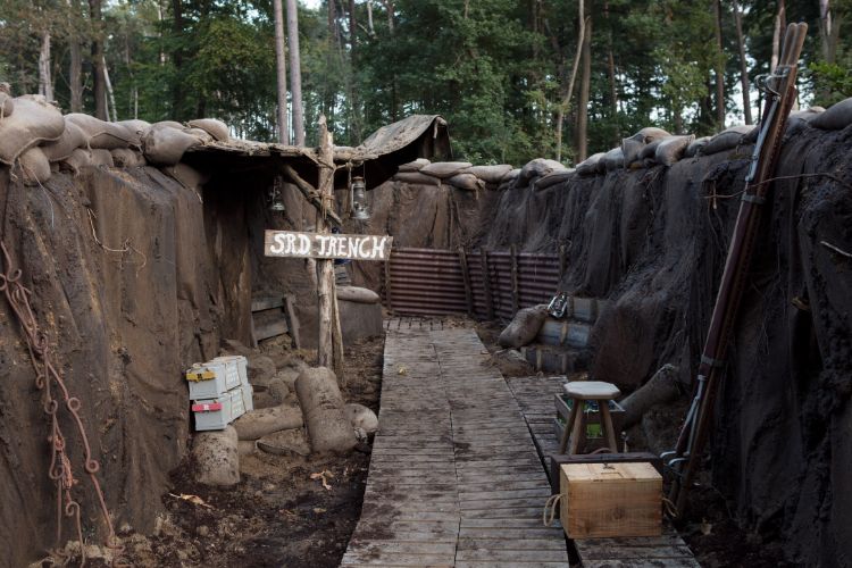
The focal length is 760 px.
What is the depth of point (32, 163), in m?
4.629
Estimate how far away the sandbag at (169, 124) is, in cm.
766.4
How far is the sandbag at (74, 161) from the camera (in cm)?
545.7
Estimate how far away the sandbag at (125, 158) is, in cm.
662.1
